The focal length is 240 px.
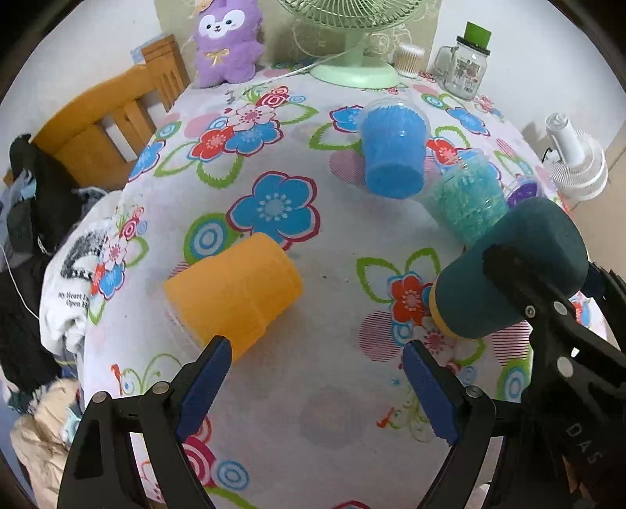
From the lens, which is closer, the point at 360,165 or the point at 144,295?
the point at 144,295

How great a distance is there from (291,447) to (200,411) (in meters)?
0.102

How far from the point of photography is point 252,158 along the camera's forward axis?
240 mm

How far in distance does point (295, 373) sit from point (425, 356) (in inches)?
3.80

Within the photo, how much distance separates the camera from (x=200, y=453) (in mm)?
131

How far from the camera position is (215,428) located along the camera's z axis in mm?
141

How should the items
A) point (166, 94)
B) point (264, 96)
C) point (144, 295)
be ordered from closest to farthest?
1. point (144, 295)
2. point (264, 96)
3. point (166, 94)

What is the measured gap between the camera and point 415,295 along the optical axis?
181 mm

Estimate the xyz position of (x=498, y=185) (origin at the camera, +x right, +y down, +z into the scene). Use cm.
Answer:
(15.5, -7.4, 15.0)

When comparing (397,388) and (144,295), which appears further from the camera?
(144,295)

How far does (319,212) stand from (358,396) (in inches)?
6.11

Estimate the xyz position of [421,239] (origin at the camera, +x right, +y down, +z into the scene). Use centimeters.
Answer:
(9.6, -2.9, 20.0)

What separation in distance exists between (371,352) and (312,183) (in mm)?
163

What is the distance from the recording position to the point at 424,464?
0.127m

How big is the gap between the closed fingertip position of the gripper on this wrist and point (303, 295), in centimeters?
5.5

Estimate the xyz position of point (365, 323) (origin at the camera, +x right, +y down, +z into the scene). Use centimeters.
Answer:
(3.7, 3.8, 17.3)

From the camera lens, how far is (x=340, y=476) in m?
0.128

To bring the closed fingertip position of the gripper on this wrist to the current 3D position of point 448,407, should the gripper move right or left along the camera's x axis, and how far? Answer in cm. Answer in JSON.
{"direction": "right", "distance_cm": 4.6}

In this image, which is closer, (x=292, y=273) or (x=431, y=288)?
(x=292, y=273)

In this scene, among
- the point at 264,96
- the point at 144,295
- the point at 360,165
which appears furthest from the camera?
the point at 264,96

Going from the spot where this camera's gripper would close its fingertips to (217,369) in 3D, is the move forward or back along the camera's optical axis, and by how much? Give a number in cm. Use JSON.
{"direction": "back", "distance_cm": 3.6}

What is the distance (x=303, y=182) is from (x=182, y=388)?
8.08 inches

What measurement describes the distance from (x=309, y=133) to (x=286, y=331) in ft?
0.752

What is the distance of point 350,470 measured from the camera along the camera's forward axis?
13.0 cm

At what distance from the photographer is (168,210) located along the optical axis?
0.216 meters

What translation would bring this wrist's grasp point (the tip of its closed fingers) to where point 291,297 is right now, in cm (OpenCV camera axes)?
(-1.5, -1.9, 1.8)

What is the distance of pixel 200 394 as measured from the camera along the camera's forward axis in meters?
0.075
